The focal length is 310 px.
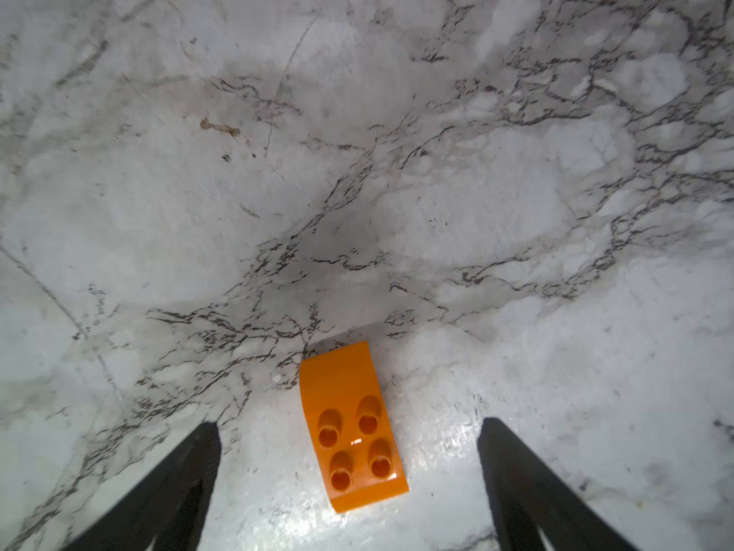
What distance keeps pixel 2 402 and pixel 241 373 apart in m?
0.11

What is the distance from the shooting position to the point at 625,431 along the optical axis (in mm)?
150

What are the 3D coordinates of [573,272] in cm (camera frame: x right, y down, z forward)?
(9.4, -0.2, 14.7)

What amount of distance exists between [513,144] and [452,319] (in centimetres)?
8.0

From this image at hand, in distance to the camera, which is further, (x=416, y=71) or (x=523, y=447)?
(x=416, y=71)

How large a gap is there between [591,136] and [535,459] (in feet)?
0.45

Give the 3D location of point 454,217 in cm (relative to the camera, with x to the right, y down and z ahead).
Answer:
(4.0, -2.5, 14.4)

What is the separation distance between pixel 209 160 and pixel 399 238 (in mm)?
94

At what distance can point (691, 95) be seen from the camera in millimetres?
149

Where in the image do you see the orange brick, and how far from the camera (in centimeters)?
(350, 429), 12.2 centimeters

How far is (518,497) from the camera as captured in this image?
0.08 metres

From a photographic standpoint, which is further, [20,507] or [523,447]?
[20,507]

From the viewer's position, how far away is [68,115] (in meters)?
0.13

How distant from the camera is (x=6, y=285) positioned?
0.13m

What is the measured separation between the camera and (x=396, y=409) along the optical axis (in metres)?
0.14

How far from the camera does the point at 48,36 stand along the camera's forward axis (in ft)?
0.43

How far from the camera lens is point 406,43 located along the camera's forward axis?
0.14 metres
